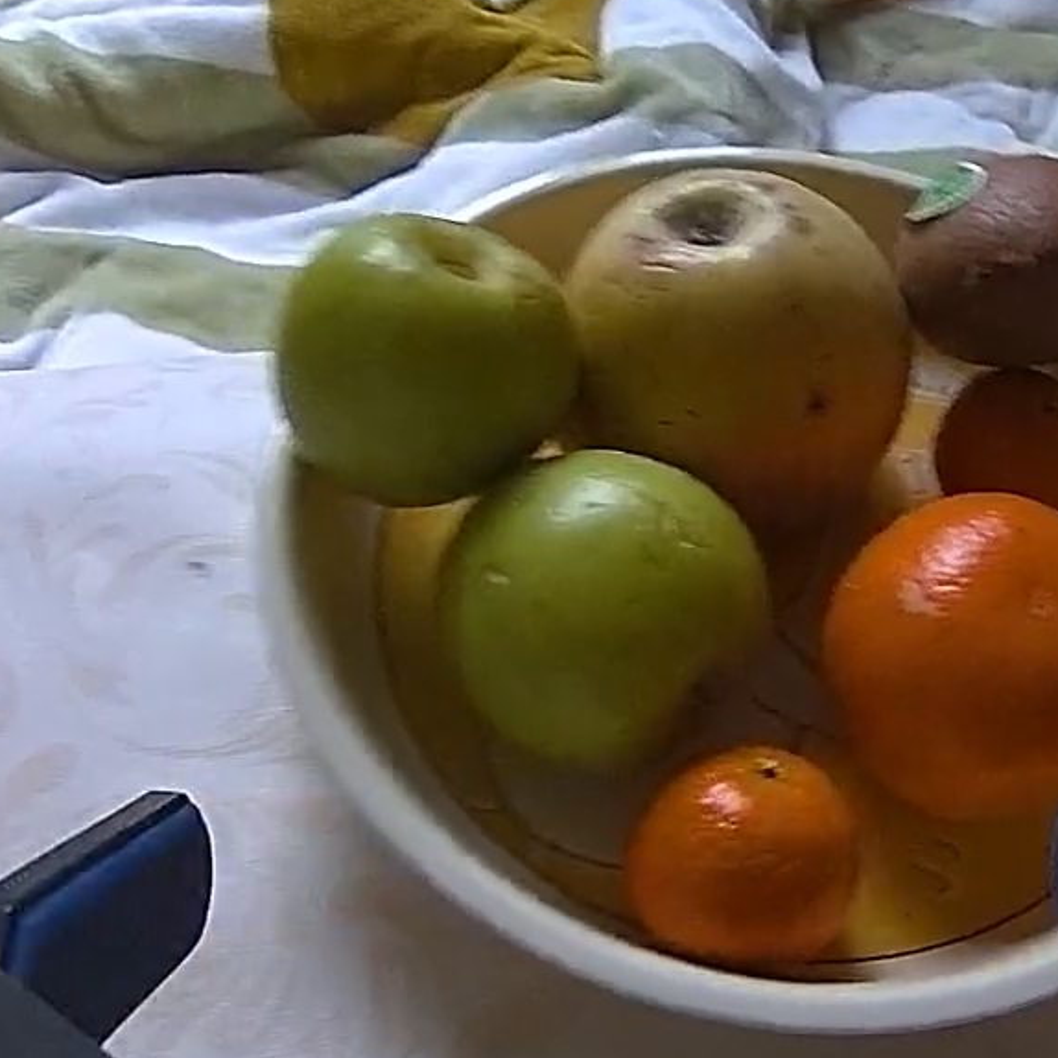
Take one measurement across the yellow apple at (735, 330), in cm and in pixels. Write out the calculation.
Physical size ≈ 6.4 cm
Endpoints: (582, 242), (897, 425)
Size in pixels = sqrt((897 - 582)^2 + (425 - 242)^2) = 364 px
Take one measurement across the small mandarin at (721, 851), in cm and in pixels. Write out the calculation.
Physical size ≈ 3.4 cm
Endpoints: (632, 833), (856, 878)
Size in pixels = sqrt((856 - 632)^2 + (878 - 833)^2) = 228 px
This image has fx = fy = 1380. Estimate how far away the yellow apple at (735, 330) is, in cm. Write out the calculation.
Depth = focal length * physical size / size in pixels = 1380 * 6.4 / 364 = 24.3 cm
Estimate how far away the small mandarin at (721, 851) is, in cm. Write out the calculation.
Depth = focal length * physical size / size in pixels = 1380 * 3.4 / 228 = 20.6 cm
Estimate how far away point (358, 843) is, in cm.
22.4
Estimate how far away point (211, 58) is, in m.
0.593
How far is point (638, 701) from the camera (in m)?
0.202
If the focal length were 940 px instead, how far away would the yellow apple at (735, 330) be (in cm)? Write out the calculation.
Depth = focal length * physical size / size in pixels = 940 * 6.4 / 364 = 16.5 cm
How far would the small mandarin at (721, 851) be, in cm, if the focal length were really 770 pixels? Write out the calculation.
Depth = focal length * physical size / size in pixels = 770 * 3.4 / 228 = 11.5 cm
